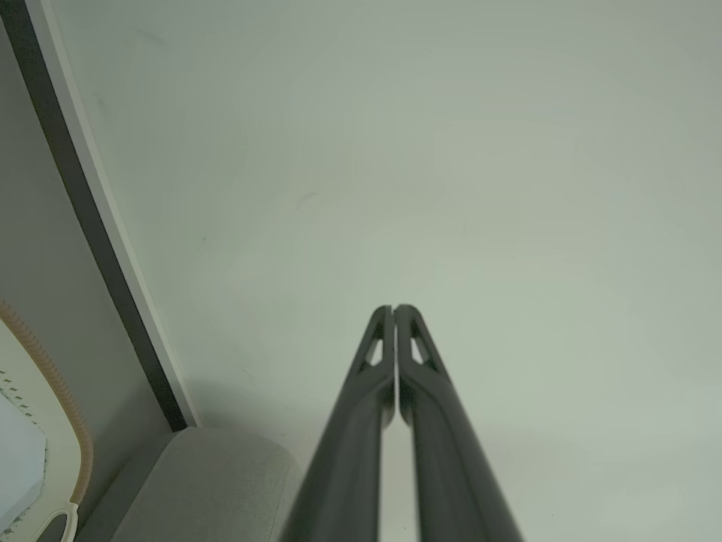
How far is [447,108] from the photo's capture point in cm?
49.0

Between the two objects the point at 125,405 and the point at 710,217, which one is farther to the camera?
the point at 125,405

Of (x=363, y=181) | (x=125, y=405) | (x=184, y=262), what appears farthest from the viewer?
(x=125, y=405)

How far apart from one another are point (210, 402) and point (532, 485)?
2.667 feet

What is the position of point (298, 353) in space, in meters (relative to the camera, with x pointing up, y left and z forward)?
(-0.163, 0.123, 0.725)

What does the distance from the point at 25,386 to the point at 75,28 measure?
17.60 inches

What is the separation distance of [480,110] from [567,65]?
11.9 cm

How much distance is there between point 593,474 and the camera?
32.33 inches

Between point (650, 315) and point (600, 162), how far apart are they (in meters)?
0.306

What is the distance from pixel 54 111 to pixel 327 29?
0.402m

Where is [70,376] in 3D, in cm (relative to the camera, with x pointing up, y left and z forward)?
(-17.1, 47.0, 59.9)

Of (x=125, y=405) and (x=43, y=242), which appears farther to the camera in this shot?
(x=125, y=405)

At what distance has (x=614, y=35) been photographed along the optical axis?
1.412ft

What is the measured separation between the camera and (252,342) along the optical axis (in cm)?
71.9

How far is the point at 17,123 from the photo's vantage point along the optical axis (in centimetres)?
51.3

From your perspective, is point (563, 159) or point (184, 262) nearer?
point (563, 159)

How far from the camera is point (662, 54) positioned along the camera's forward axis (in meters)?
0.432

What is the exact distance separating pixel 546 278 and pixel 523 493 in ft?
2.115

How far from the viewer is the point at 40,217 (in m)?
0.551

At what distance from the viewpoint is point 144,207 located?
23.70 inches

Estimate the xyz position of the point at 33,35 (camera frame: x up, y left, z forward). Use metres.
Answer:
(0.306, 0.424, 0.485)

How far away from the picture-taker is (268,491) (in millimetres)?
608

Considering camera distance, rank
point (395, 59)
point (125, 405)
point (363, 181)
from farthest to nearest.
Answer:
point (125, 405)
point (363, 181)
point (395, 59)
